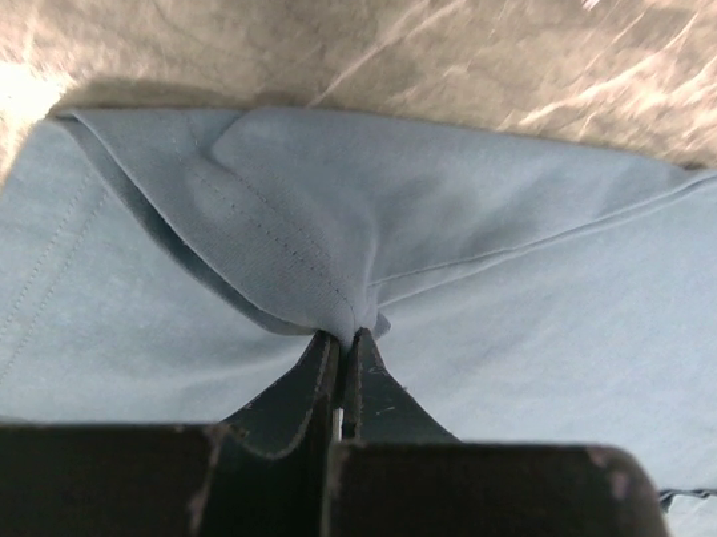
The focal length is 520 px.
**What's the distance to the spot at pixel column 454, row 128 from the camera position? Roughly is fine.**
It's roughly 17 cm from the lens.

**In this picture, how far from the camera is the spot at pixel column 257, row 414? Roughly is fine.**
I'd estimate 8 cm.

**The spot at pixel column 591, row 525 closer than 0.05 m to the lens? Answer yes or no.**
yes

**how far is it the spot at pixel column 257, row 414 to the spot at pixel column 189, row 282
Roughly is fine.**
Straight line: 10 cm.

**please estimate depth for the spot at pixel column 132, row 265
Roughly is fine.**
17 cm or so.

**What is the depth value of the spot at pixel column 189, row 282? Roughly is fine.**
About 17 cm from the camera.

